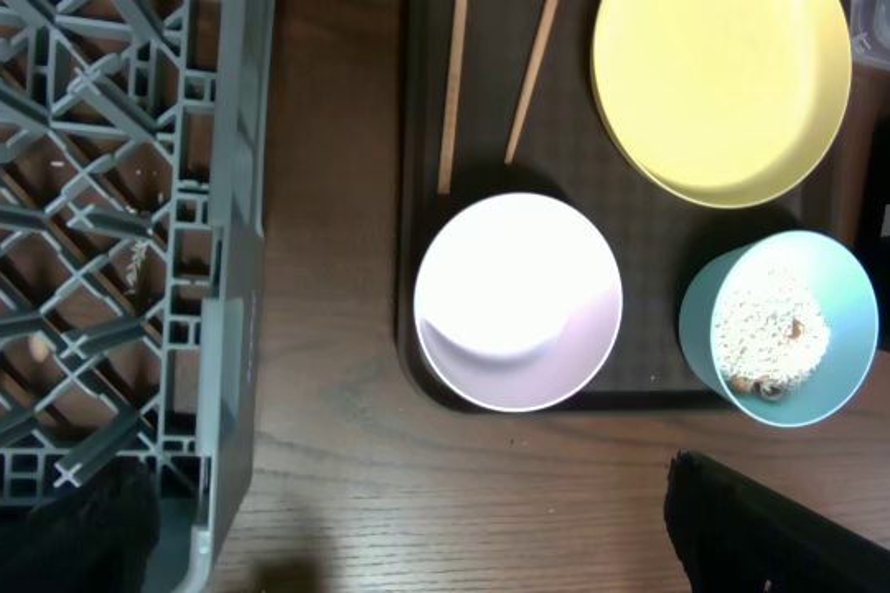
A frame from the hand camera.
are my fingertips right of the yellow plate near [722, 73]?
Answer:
no
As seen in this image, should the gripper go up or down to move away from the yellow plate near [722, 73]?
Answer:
down
